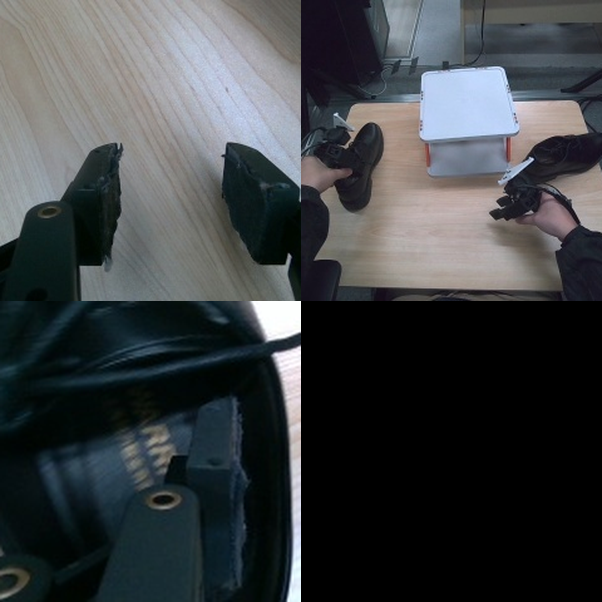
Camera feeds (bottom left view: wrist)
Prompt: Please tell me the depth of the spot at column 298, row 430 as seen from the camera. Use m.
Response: About 0.193 m.

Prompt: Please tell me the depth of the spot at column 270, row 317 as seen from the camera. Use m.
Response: About 0.186 m.

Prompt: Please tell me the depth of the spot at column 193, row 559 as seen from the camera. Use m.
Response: About 0.063 m.

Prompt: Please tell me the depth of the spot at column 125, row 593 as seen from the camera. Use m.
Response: About 0.059 m.

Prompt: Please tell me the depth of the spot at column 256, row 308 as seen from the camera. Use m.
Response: About 0.186 m.

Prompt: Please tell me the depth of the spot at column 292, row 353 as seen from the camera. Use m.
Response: About 0.188 m.

